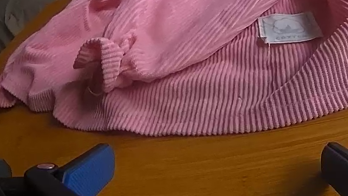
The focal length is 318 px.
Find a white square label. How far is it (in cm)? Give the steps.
Pixel: (289, 28)
Edge pixels: (258, 29), (319, 27)
Size in pixels = sqrt((319 - 258)**2 + (29 - 27)**2) = 61 px
Physical size ~ 5.1 cm
Distance = focal length * physical size / size in pixels = 318 * 5.1 / 61 = 26.6 cm
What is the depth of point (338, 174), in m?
0.115
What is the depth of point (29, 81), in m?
0.279
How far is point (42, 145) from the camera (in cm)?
22.1
